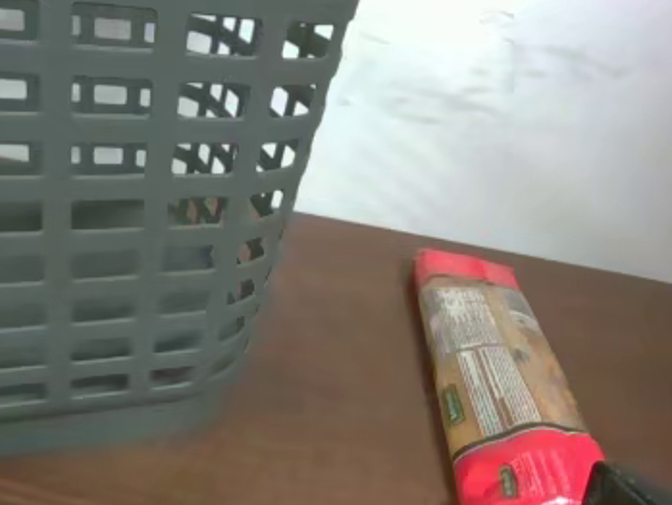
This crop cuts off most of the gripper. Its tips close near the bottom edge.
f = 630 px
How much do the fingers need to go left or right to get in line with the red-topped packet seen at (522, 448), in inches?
right 5.2 in
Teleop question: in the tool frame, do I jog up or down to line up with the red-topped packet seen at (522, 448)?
down
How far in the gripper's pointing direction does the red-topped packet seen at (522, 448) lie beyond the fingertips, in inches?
7.0 in
